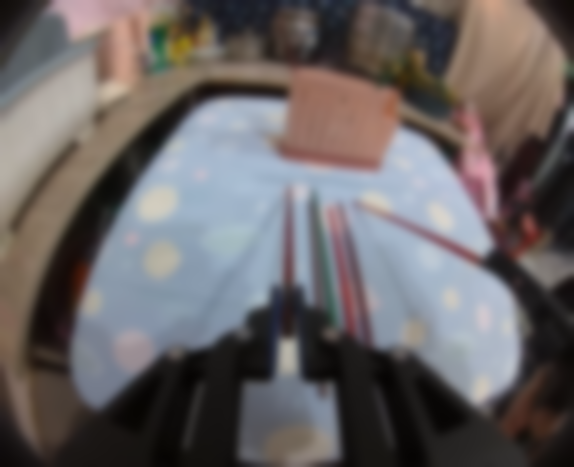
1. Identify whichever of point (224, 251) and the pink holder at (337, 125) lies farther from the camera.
the pink holder at (337, 125)
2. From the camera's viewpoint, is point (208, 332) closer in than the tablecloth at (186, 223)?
yes
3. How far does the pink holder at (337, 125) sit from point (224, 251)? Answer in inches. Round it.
approx. 10 inches
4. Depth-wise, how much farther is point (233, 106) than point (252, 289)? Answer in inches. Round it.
approx. 10 inches
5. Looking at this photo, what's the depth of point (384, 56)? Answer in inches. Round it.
approx. 23 inches
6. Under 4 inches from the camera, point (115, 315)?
no
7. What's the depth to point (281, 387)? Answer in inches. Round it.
approx. 7 inches
